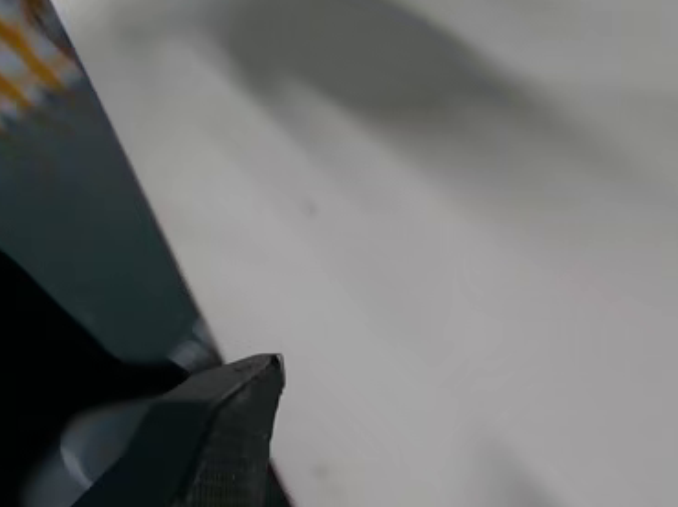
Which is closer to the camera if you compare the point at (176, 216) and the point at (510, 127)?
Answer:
Pretty sure it's the point at (510, 127).
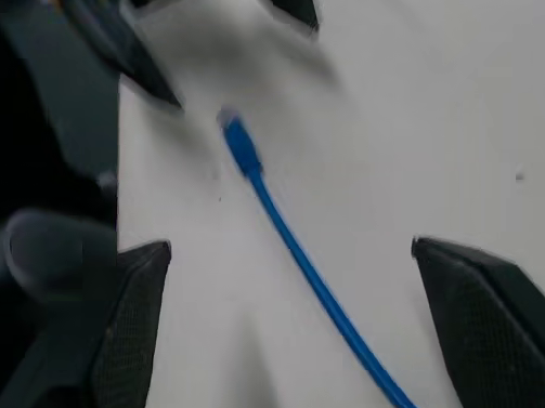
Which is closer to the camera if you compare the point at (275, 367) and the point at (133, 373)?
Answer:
Pretty sure it's the point at (133, 373).
